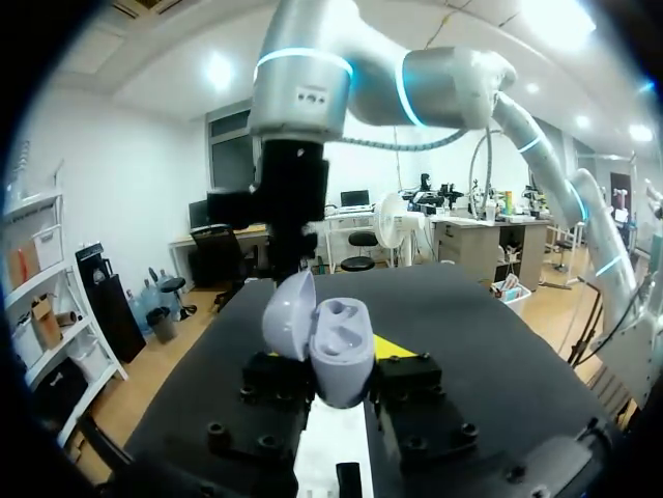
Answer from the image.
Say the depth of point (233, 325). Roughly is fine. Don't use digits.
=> Forty-three centimetres.
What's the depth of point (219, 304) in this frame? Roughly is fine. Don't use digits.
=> Two hundred one centimetres.
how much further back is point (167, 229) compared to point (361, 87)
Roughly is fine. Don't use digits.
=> One hundred eighty-six centimetres.
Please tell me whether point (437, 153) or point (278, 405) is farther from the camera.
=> Point (437, 153).
